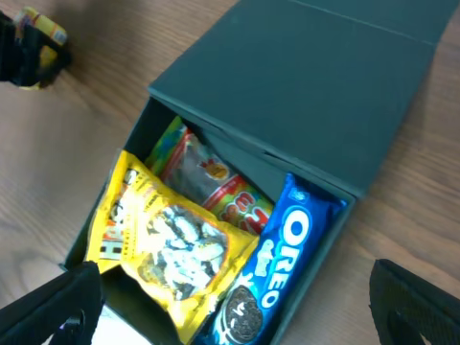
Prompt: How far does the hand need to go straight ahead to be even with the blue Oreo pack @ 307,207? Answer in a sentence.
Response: Along the tool axis, the blue Oreo pack @ 307,207 sits beyond the tool tip by 15.6 cm.

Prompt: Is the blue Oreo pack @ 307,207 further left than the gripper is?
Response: no

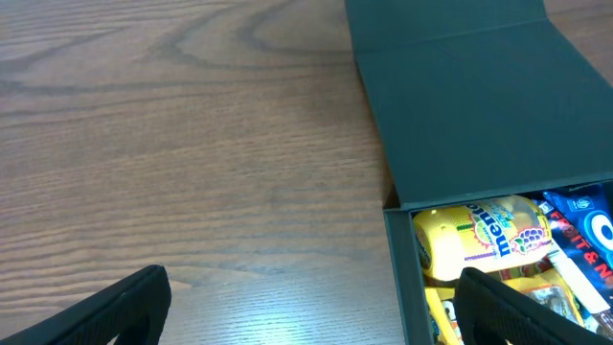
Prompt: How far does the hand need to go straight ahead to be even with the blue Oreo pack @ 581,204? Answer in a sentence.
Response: Along the tool axis, the blue Oreo pack @ 581,204 sits beyond the tool tip by 14.7 cm.

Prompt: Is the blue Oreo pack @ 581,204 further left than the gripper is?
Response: no

